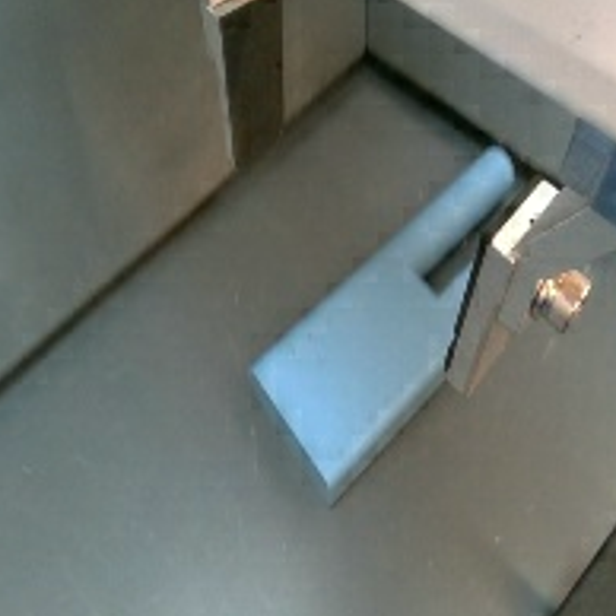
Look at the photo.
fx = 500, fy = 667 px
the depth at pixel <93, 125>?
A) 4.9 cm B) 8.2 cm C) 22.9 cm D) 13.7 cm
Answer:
C
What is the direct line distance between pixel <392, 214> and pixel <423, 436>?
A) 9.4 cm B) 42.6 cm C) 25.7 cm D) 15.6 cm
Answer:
A
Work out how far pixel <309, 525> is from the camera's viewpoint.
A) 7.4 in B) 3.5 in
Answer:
A
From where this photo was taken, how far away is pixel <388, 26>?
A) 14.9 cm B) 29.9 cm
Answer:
B
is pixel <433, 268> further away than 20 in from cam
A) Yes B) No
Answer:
B
